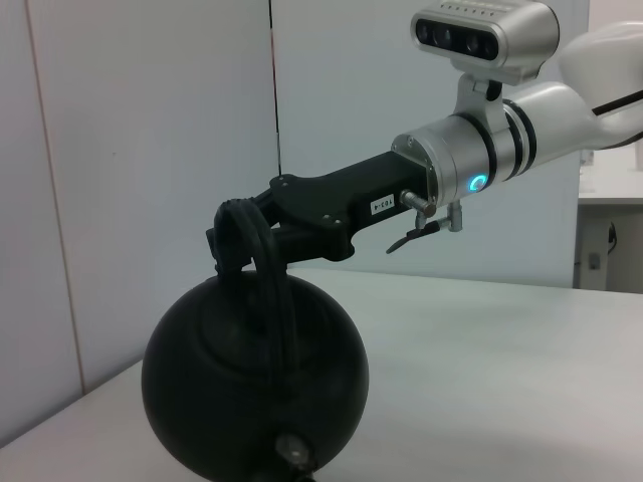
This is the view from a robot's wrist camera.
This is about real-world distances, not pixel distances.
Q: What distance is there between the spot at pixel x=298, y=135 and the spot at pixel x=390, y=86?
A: about 147 millimetres
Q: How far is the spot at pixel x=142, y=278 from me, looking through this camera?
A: about 636 millimetres
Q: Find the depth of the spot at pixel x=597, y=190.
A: about 1710 millimetres
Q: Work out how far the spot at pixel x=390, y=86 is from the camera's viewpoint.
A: about 805 millimetres
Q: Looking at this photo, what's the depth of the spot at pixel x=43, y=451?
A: about 475 millimetres
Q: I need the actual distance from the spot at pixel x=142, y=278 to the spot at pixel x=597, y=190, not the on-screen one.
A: about 1452 millimetres
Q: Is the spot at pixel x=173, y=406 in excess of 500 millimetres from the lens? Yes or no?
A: no
